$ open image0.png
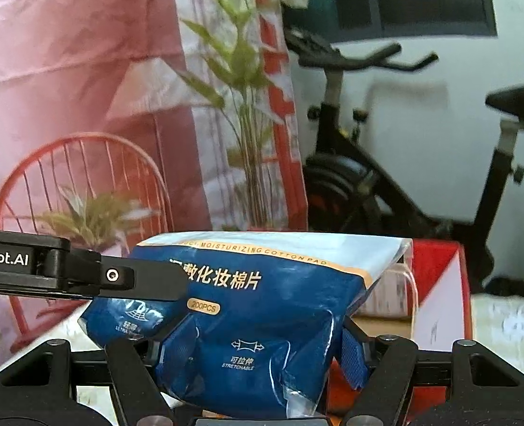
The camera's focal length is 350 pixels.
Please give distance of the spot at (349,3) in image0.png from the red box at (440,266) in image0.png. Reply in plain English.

About 140.7 cm apart.

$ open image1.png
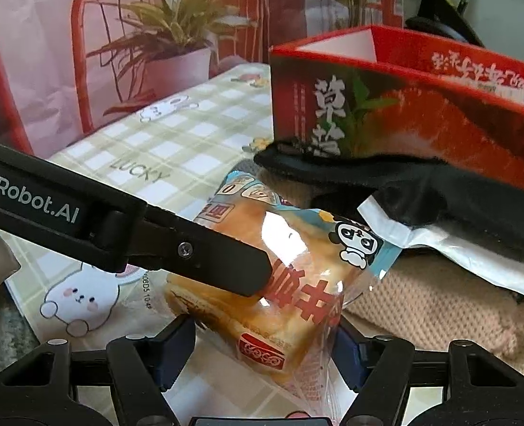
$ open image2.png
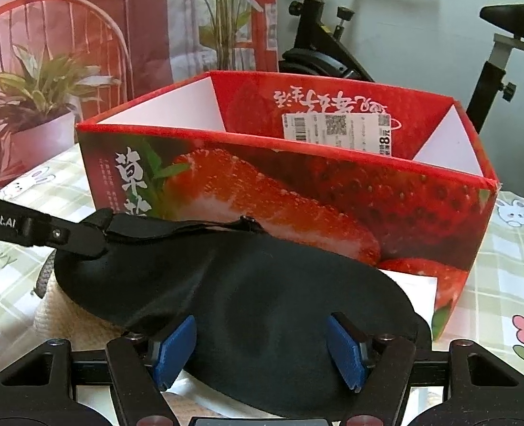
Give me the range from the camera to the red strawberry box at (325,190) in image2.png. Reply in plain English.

20.1 cm, roughly.

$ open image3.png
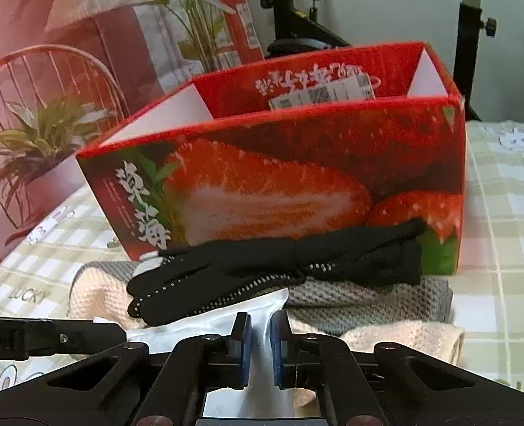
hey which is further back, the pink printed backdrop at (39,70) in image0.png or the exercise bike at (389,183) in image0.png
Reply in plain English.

That would be the exercise bike.

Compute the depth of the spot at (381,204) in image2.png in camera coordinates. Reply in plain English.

Roughly 19.1 cm from the viewpoint.

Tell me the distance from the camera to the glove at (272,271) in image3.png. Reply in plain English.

22.1 cm.

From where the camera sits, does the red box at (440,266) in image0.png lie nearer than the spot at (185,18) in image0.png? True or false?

true

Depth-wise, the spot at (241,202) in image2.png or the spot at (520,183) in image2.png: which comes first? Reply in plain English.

It's the spot at (241,202) in image2.png.

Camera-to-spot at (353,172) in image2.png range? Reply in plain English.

18.9 cm, roughly.

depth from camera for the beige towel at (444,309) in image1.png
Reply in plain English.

I'd say 17.0 cm.

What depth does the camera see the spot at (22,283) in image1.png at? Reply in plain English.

Around 25.9 cm.

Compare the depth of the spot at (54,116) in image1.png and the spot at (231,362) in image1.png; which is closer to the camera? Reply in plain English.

The spot at (231,362) in image1.png sits closer.

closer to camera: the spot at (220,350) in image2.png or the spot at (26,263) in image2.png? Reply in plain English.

The closer one is the spot at (220,350) in image2.png.

